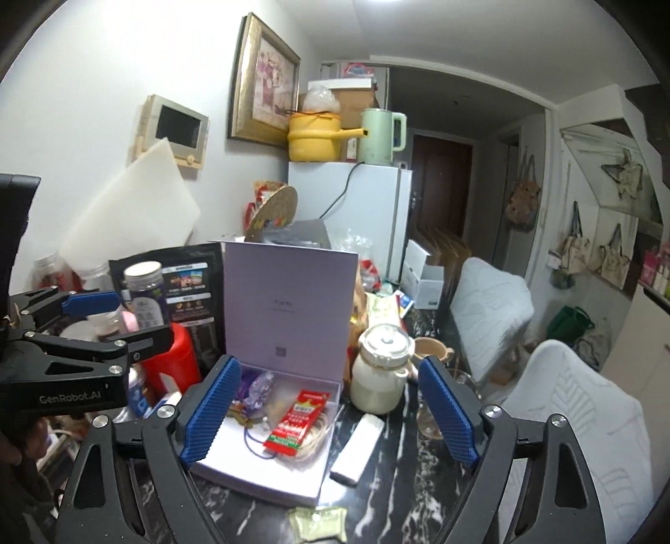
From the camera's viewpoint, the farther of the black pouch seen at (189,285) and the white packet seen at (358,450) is the black pouch.
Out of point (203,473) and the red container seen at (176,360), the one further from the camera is the red container seen at (176,360).
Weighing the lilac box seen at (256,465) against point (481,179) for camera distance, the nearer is the lilac box seen at (256,465).
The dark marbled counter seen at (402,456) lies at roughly 340 millimeters from the camera.
